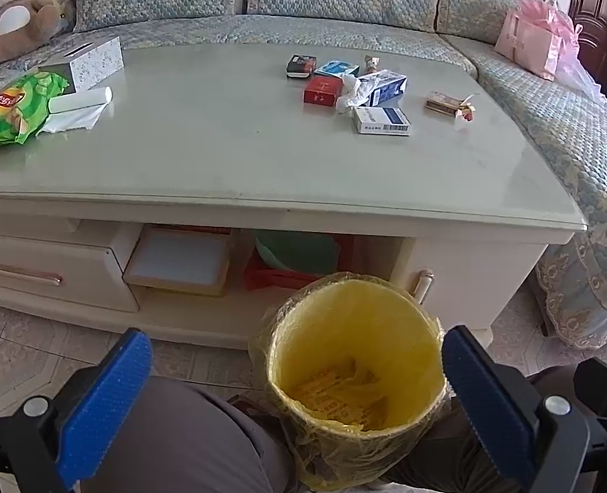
Input: In terms of distance from the camera, does the spot at pixel (360, 376) exceed the spot at pixel (118, 13)? True or false?
Output: false
Input: Camera-to-spot at pixel (351, 189) range in metres? No need to be exact.
Output: 0.44 m
Input: How far does the camera sit from the spot at pixel (26, 69) in metres? No need to be exact.
Output: 1.03 m
